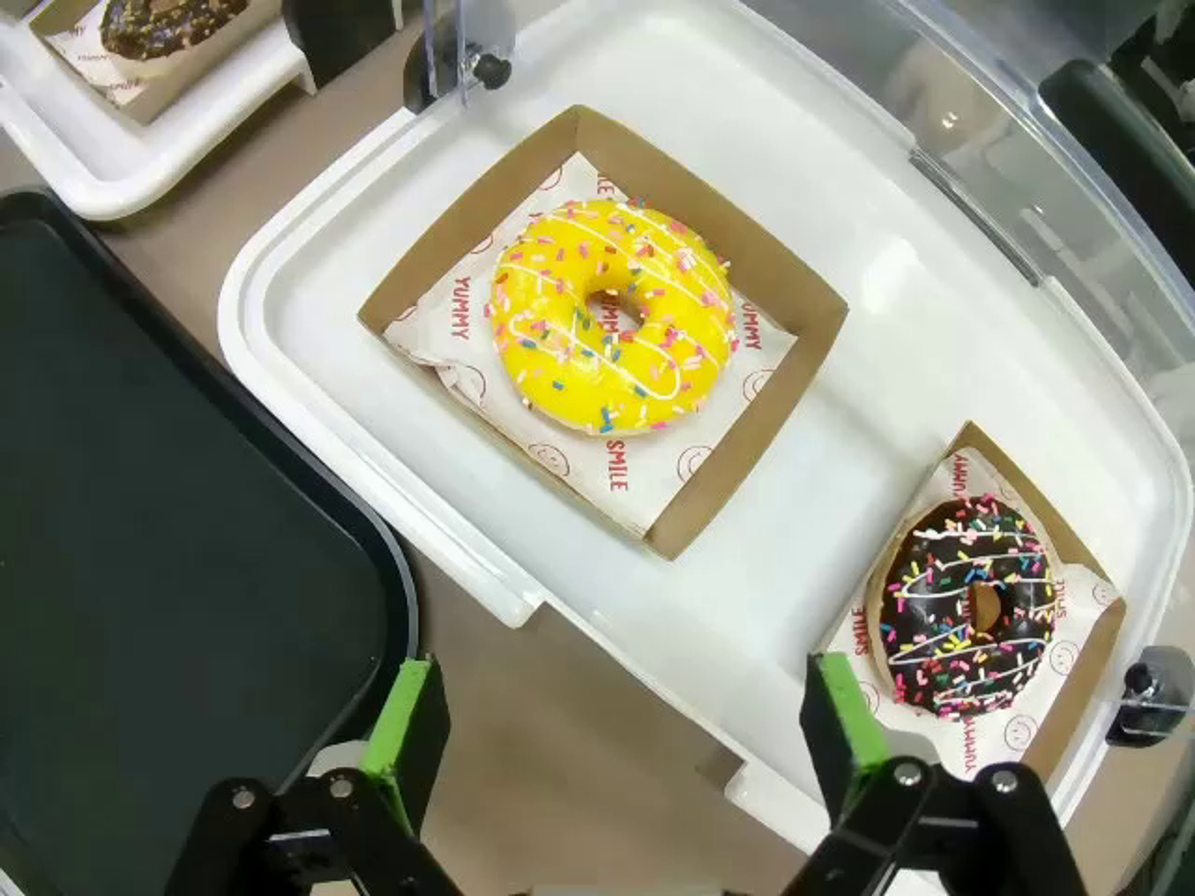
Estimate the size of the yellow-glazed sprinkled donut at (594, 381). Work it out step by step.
Actual size ≈ 8.6 cm
Opposite edges: (496, 336), (728, 295)
Size in the image = √((728 − 496)² + (336 − 295)²) = 236 px
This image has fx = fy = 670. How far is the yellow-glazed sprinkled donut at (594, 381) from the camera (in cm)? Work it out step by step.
Depth = focal length × actual size / size in the image = 670 × 8.6 / 236 = 24.4 cm
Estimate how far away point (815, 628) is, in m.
0.260
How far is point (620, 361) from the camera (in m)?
0.229
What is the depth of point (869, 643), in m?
0.245
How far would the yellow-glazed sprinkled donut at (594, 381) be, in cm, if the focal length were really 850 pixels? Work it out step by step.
Depth = focal length × actual size / size in the image = 850 × 8.6 / 236 = 31.0 cm
